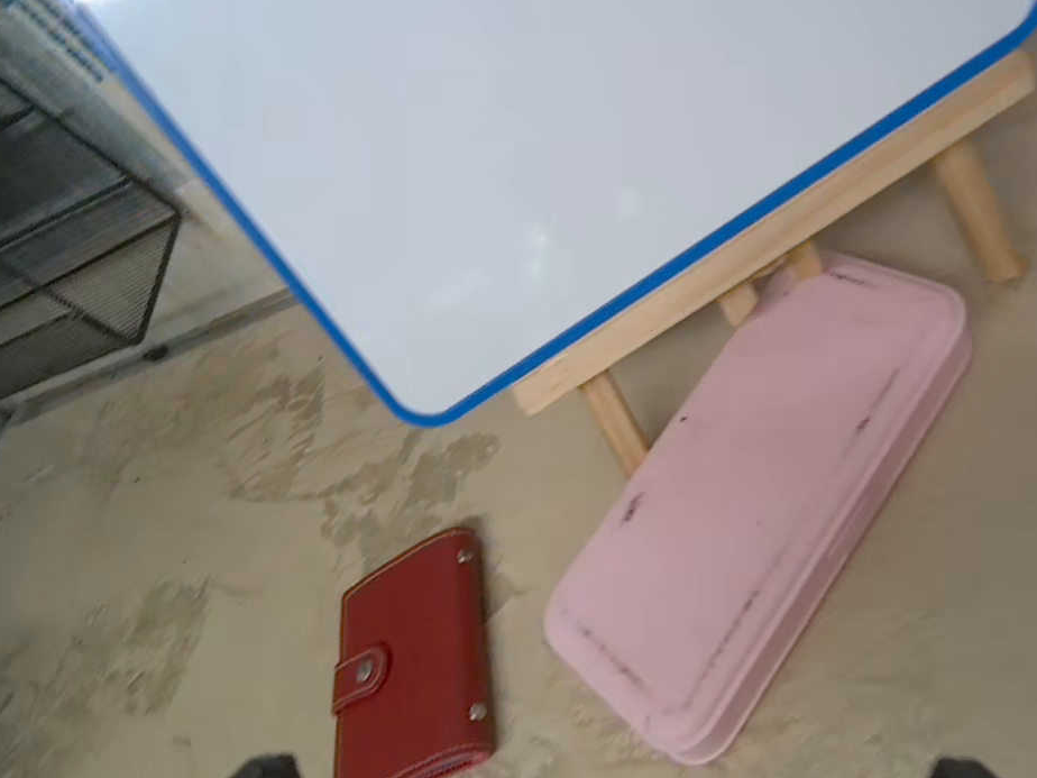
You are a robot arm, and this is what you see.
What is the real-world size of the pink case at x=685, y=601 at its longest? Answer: 199mm
